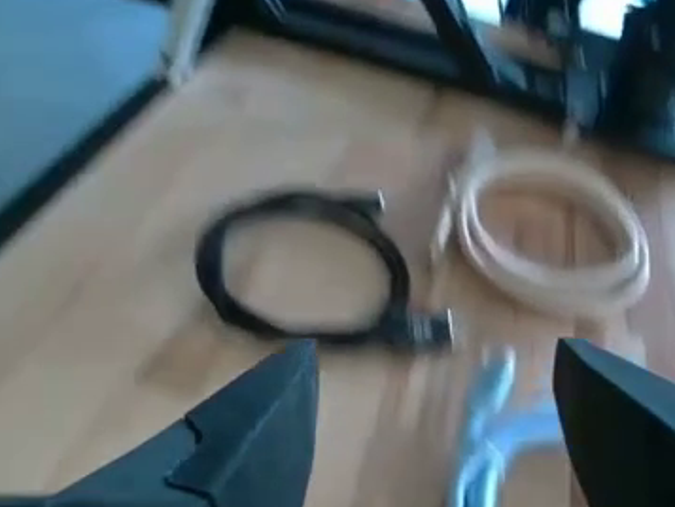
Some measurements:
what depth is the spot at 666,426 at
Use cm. 6.8 centimetres
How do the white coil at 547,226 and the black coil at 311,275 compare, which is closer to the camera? the black coil
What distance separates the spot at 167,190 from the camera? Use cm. 39.4 centimetres
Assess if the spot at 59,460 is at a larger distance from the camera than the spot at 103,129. no
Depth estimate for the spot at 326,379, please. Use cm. 31.1 centimetres
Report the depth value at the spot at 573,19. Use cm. 63.8 centimetres
